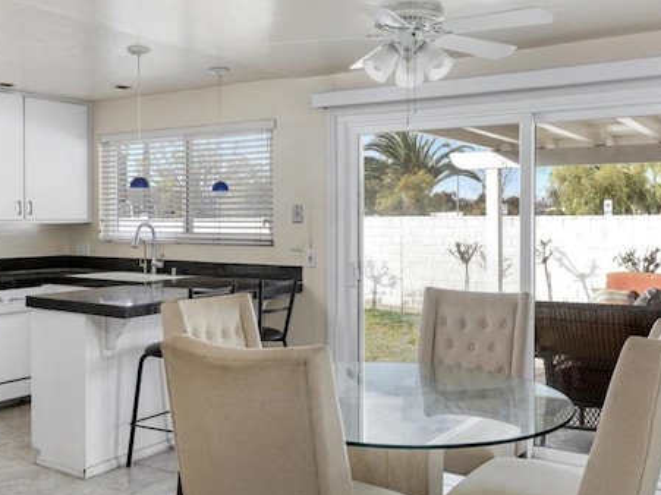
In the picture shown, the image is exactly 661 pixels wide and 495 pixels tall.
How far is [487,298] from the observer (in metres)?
3.50

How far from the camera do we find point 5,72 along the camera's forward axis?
4.80 metres

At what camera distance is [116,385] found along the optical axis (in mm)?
4036

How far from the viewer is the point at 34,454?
4.21 meters

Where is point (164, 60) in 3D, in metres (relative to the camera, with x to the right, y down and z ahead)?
(-0.99, -1.12, 4.53)

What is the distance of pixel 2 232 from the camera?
590 centimetres

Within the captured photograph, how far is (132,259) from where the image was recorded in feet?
19.5

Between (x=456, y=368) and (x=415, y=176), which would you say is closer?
(x=456, y=368)

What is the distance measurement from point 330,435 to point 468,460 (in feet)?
5.06

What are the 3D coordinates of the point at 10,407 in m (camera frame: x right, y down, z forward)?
(-2.23, 1.12, 5.29)

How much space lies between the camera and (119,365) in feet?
13.4

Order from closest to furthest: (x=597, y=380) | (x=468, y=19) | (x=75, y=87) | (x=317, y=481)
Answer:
(x=317, y=481) → (x=468, y=19) → (x=597, y=380) → (x=75, y=87)

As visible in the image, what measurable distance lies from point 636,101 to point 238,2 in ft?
6.80

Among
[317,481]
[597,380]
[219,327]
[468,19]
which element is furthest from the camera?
[597,380]

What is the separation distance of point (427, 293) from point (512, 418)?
1123 millimetres

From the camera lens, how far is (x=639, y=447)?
6.76 feet

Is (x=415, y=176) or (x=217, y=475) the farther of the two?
(x=415, y=176)

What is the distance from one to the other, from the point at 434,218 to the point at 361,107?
83 centimetres

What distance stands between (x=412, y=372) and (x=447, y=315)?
0.43 metres

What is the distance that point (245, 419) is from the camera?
74.7 inches

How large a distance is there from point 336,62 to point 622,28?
5.11 ft

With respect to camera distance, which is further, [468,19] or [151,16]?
[151,16]

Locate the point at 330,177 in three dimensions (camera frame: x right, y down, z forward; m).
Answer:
(0.00, -0.45, 4.92)
